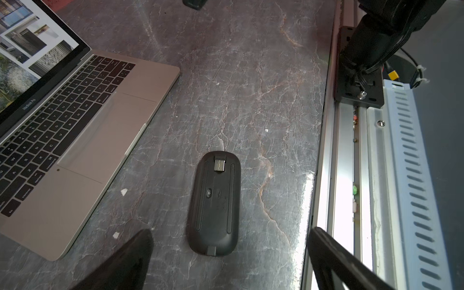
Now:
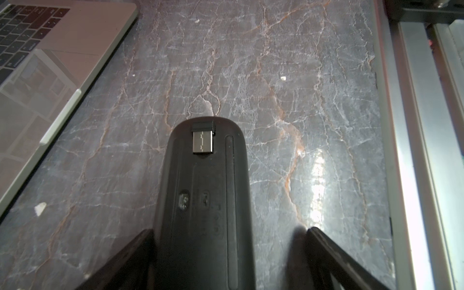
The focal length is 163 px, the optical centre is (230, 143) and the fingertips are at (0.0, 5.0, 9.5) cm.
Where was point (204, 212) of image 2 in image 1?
[218, 199]
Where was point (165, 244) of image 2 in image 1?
[199, 211]
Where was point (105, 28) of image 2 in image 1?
[160, 82]
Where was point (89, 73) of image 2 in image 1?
[151, 113]
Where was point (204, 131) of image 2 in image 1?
[220, 160]
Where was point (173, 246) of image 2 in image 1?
[203, 212]
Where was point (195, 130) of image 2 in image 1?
[216, 159]
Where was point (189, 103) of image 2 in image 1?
[210, 139]
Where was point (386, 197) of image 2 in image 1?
[310, 204]
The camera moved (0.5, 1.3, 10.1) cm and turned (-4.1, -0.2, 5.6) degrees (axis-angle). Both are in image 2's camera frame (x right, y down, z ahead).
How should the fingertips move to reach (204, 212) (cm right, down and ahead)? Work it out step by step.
Match in image 1: (218, 199)
Lens distortion: small, but non-square pixels can throw off triangulation
Depth ≈ 8.5 cm
Right of the camera ≈ -1.3 cm
Down from the camera ≈ 3.4 cm
Offset = (right, down, depth) - fingertips = (-1.3, 3.4, 8.5) - (0.0, 5.0, 9.5) = (-1.3, -1.6, -1.0) cm
Would closing now pinch that exact spot? no
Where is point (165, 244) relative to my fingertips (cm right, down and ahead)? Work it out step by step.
Match in image 1: (199, 211)
Lens distortion: small
Without the rotation = (199, 211) rotated by (4.1, 0.2, -5.6) degrees = (206, 200)
Disparity in y = 200 - 244 = -44 px
Pixels from centre = 200 - 143 = 57 px
Depth = (focal length * move down - pixels from centre * move ahead) / disparity = (163 * 1.3 - 57 * 10.1) / (-44) = (211.9 - 575.7) / (-44) = -363.8 / (-44) = 8.3 cm
Right of the camera ≈ -3.3 cm
Down from the camera ≈ 4.8 cm
Offset = (right, down, depth) - fingertips = (-3.3, 4.8, 8.3) - (0.0, 5.0, 9.5) = (-3.3, -0.2, -1.2) cm
Would closing now pinch that exact spot? maybe
